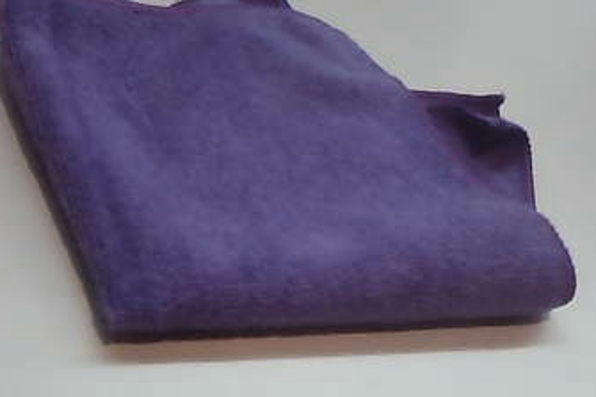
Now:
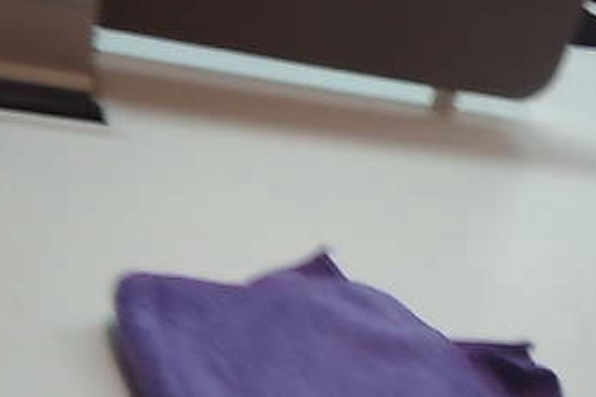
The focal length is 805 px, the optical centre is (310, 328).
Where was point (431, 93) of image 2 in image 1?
out of view
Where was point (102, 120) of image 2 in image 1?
out of view
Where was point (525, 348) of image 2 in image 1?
[496, 101]
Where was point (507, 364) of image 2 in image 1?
[473, 119]
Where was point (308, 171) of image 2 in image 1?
out of view
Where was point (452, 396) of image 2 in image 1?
[407, 154]
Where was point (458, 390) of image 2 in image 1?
[413, 148]
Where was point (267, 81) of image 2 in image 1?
out of view
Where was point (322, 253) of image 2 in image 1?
out of view
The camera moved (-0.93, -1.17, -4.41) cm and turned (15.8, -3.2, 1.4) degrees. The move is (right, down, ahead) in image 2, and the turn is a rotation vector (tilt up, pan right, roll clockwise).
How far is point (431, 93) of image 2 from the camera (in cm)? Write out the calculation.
In image 1: out of view, so can't triangulate
Estimated depth ≈ 75.1 cm
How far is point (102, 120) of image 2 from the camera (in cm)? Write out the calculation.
In image 1: out of view, so can't triangulate
Estimated depth ≈ 54.3 cm
